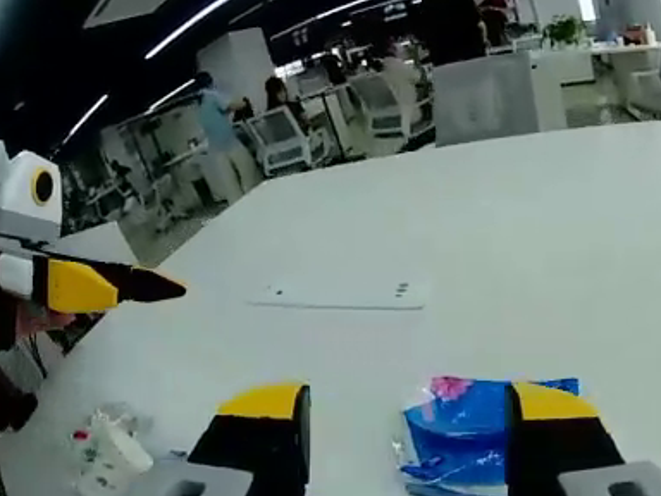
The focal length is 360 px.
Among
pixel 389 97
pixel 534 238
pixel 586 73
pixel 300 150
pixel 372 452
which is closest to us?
pixel 372 452

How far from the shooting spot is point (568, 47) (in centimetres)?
233.9

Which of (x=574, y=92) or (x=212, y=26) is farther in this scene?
(x=212, y=26)

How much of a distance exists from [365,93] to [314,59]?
3.238ft

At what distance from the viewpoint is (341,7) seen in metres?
4.848

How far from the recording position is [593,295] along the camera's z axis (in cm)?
30.1

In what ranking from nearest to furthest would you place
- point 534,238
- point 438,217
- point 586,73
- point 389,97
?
point 534,238 < point 438,217 < point 389,97 < point 586,73

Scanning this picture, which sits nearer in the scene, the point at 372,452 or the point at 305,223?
the point at 372,452

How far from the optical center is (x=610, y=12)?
3.341 metres

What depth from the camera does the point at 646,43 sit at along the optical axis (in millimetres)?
1854

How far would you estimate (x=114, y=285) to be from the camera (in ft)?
0.790

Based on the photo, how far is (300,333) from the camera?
44.8 cm

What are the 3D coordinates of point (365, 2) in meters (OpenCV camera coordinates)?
(0.389, -3.780, 4.698)

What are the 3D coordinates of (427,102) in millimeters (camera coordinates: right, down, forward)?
(773, -1199, 2743)

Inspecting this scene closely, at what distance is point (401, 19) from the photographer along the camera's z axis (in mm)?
2796

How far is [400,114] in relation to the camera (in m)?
2.659

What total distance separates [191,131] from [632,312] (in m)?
6.126

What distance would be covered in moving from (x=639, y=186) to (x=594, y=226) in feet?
0.488

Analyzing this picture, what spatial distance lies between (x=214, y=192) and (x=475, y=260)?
4624 millimetres

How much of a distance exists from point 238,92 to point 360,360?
6.064m

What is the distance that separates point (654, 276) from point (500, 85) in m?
1.239

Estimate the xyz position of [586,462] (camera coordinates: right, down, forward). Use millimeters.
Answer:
(50, 47, 52)

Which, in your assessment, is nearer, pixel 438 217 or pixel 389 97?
pixel 438 217
